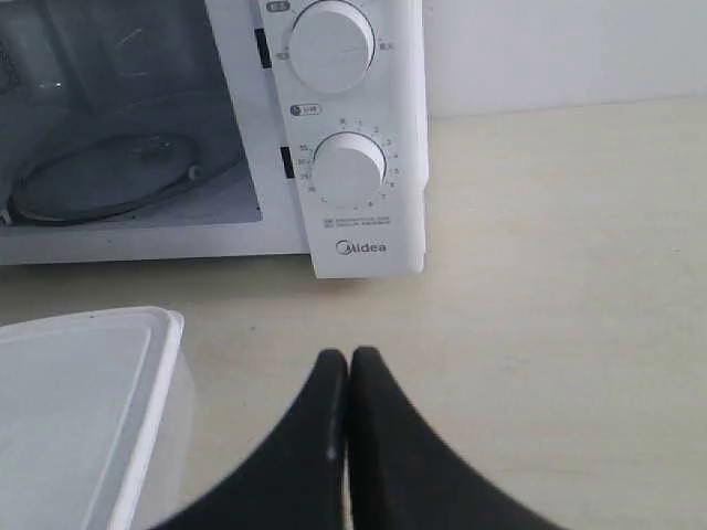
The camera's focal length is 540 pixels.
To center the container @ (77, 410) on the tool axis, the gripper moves 15.0 cm to the left and 12.3 cm down.
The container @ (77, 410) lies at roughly 30.7 cm from the camera.
